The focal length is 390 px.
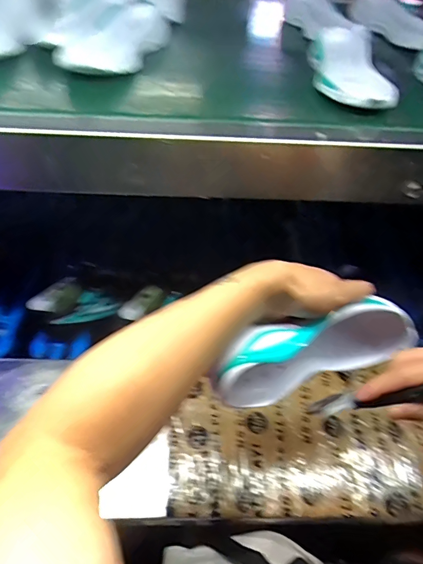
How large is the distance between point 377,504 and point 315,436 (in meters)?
0.114

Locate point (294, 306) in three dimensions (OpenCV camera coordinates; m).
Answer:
(0.079, 0.023, 0.375)

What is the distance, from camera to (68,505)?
0.680ft

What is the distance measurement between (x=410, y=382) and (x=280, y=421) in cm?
29.3

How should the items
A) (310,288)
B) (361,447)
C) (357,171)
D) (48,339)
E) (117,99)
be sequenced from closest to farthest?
1. (310,288)
2. (357,171)
3. (117,99)
4. (361,447)
5. (48,339)

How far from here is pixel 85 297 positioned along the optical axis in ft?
2.338

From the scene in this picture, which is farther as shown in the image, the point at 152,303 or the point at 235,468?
the point at 152,303

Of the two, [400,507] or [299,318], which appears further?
[400,507]

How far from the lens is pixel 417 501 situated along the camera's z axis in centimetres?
53.7

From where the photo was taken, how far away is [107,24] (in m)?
0.600

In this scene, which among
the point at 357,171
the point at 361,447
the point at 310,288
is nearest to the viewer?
the point at 310,288

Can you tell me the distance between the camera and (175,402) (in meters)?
0.301

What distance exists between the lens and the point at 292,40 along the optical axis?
717mm

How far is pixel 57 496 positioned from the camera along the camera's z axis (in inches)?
8.17

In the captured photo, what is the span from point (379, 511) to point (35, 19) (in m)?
0.894

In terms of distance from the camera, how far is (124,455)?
0.266 meters

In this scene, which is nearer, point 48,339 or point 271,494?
point 271,494

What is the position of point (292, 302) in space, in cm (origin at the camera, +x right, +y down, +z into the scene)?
(7.6, 2.0, 37.1)

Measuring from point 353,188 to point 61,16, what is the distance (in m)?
0.534

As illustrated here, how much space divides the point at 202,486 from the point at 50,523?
385mm

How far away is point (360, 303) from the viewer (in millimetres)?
418

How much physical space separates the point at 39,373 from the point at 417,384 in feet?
1.809

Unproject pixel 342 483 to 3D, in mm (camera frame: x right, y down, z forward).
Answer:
(182, 279, 548)
